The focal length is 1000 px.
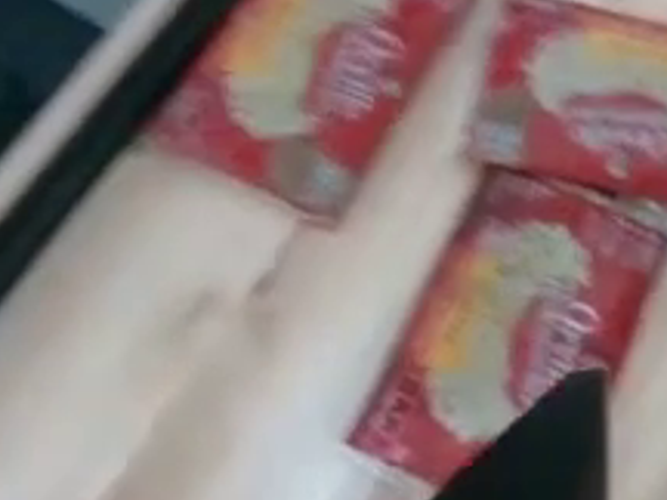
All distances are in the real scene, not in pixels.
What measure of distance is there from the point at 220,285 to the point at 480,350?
0.455 feet

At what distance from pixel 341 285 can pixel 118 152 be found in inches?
5.38

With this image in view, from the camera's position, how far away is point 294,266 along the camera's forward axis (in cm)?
53.7

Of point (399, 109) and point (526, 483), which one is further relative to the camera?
point (399, 109)

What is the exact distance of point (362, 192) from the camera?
54.4 cm

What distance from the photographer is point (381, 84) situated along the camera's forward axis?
0.545 metres

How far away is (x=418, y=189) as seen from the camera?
0.541 meters

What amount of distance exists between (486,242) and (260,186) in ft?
0.391

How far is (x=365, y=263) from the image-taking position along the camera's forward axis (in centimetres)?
53.2

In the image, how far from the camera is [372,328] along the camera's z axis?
521mm

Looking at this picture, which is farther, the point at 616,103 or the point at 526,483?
the point at 616,103

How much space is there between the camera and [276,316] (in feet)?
1.740

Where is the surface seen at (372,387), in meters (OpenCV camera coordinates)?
(0.021, 0.069, 0.512)

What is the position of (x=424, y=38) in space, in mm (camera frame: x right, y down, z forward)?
(51, -116, 552)

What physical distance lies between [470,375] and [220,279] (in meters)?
0.140

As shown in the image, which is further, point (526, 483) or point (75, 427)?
point (75, 427)

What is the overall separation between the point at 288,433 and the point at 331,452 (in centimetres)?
2.3

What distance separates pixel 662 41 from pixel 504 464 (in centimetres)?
50.0

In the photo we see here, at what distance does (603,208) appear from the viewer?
509 millimetres

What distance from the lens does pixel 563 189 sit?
517 mm

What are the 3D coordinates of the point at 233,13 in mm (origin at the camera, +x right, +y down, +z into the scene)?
(-52, -129, 573)
